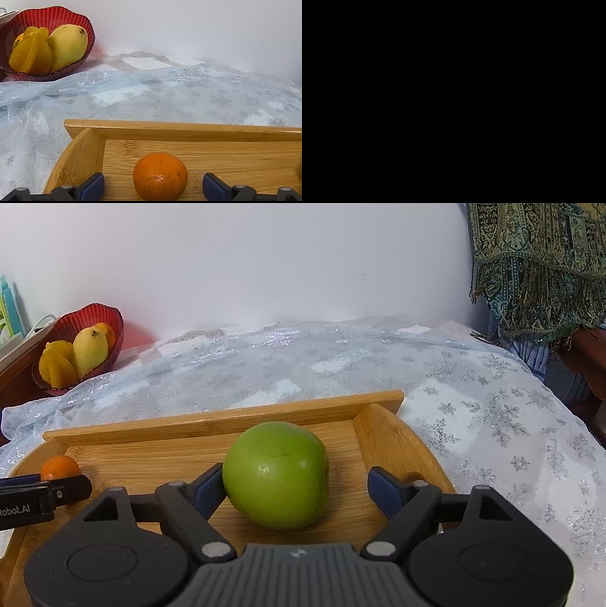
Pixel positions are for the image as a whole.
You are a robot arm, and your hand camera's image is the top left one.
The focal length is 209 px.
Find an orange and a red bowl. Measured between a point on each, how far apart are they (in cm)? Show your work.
Orange: at (160, 178), depth ≈ 14.1 cm
Red bowl: at (57, 18), depth ≈ 38.6 cm
Offset in the image plane ≈ 35.7 cm
Depth offset = 38.6 − 14.1 = 24.5 cm
Total distance = √(offset in the image plane² + depth offset²) = √(35.7² + 24.5²) = 43.3 cm
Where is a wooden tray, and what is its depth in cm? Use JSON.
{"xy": [225, 131], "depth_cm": 21.4}
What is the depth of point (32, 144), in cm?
19.7
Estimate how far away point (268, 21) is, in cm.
46.5
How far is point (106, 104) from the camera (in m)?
0.272
